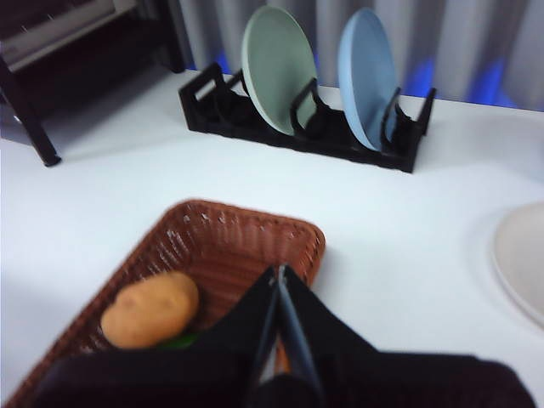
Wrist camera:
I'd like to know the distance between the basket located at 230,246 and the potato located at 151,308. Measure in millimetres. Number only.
138
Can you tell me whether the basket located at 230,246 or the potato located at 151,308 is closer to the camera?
potato
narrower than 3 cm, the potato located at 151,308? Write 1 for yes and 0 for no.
0
